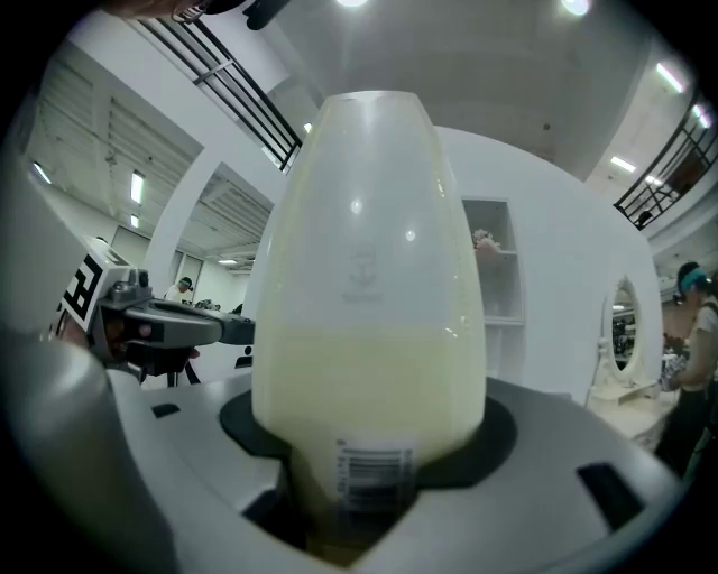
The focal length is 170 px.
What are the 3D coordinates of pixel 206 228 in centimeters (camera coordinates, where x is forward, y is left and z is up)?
(251.4, 299.0, 106.7)

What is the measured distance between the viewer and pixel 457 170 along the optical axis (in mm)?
1034

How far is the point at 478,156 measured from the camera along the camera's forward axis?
1005 millimetres

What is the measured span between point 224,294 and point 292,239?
21.084 feet

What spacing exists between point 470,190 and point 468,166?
259 millimetres

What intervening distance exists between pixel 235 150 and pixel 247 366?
1816 mm

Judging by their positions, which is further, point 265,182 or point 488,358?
point 265,182

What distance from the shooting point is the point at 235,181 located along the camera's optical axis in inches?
51.31

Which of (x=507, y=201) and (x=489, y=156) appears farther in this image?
(x=489, y=156)

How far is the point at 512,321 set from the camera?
0.532 meters

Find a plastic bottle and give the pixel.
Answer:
(367, 314)

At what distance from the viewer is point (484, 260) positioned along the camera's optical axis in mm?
693

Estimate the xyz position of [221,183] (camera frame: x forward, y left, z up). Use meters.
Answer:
(1.423, 1.584, 1.133)

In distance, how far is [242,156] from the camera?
1206 mm

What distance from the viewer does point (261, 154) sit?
54.58 inches

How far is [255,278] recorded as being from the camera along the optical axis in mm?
1448

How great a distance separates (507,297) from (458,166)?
3.431ft

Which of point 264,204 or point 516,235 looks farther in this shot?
point 264,204
